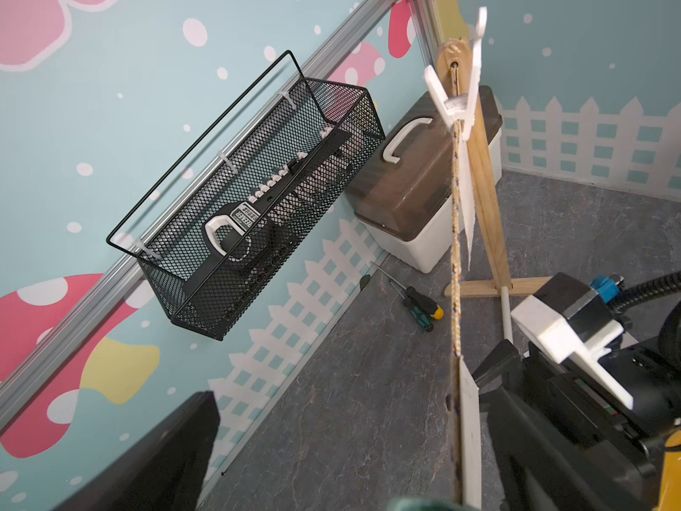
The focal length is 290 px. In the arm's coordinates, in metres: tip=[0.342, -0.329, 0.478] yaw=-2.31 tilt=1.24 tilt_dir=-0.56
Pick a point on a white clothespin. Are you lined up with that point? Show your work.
White clothespin: at (455, 101)
Spot straight below the gripper: (501, 491)
Offset right in the picture ~ 0.073 m (as if seen from straight overhead; perspective puts the point's pixel left of the landing spot)
Offset up in the picture ~ 0.168 m
Picture right, in the arm's axes = (cos(yaw), sin(yaw)) = (cos(-2.31), sin(-2.31)) = (-0.674, -0.739)
Picture up, in the arm's axes = (-sin(yaw), cos(yaw)) = (0.739, -0.674)
Move = offset right * picture right + offset up * picture up = 0.073 * (-0.674, -0.739) + 0.168 * (0.739, -0.674) = (0.075, -0.167) m
Goal = tip + move = (0.342, -0.329) + (0.075, -0.167) = (0.417, -0.496) m
Length of the move = sqrt(0.075**2 + (-0.167)**2) = 0.183 m
Lined up (within 0.02 m)? 0.183 >= 0.02, so no
